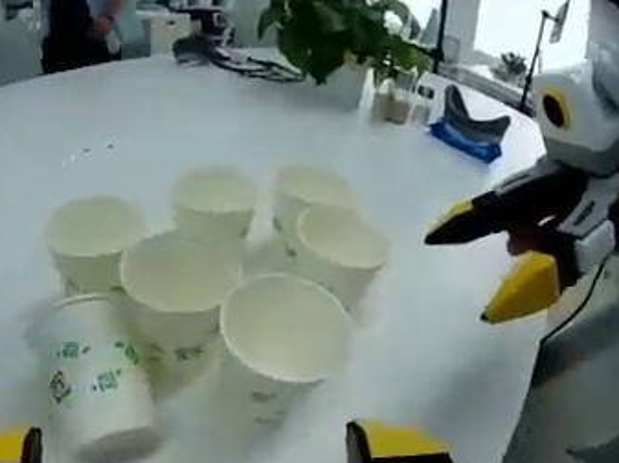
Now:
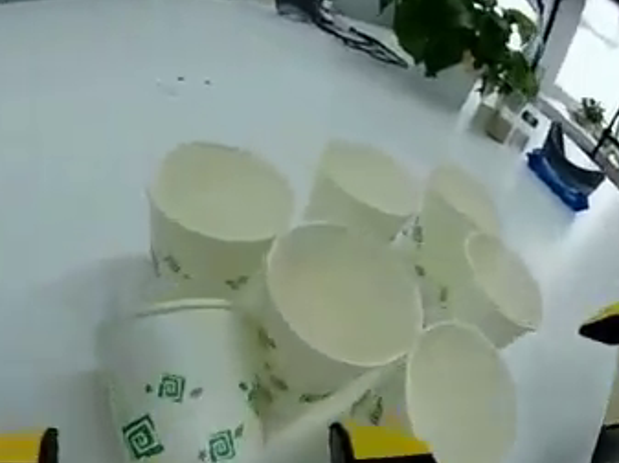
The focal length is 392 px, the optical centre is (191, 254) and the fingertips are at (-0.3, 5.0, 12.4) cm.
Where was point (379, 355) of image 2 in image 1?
[202, 304]
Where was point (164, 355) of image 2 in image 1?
[63, 332]
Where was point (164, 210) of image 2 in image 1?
[53, 247]
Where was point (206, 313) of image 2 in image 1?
[88, 303]
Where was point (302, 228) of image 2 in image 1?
[147, 237]
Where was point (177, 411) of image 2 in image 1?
[76, 365]
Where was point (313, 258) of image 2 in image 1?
[155, 256]
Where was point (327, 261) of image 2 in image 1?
[169, 256]
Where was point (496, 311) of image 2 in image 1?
[326, 261]
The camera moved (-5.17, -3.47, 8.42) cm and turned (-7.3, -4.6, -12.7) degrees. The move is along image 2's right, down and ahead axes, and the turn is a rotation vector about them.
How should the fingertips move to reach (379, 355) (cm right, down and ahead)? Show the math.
Match in image 1: (202, 304)
Lens distortion: too large to triangulate
Estimated depth ≈ 13.9 cm
Right of the camera ≈ 7.5 cm
Down from the camera ≈ 4.0 cm
Offset = (right, down, depth) - fingertips = (7.5, 4.0, 13.9) - (-0.3, 5.0, 12.4) = (7.8, -1.0, 1.5) cm
Would closing now pinch that exact spot? no
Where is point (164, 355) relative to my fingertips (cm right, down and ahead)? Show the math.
Match in image 1: (63, 332)
Lens distortion: small
With the camera's turn undone = (63, 332) rotated by (7.3, 4.6, 12.7) degrees = (90, 255)
Shift in y = 255 - 355 = -100 px
Pixels from centre = 255 - 254 = 1 px
Depth = (focal length · move down - pixels from centre · move ahead) / shift = (392 · (-3.47) - 1 · 8.42) / (-100) = (-1360.24 - 8.42) / (-100) = -1368.66 / (-100) = 13.7 cm
Right of the camera = (x - centre x) · depth / focal length = (164 - 191) · 13.7 / 392 = -0.9 cm
Down from the camera = (y - centre y) · depth / focal length = (355 - 254) · 13.7 / 392 = 3.5 cm
Offset = (right, down, depth) - fingertips = (-0.9, 3.5, 13.7) - (-0.3, 5.0, 12.4) = (-0.6, -1.5, 1.3) cm
Would closing now pinch that exact spot? maybe
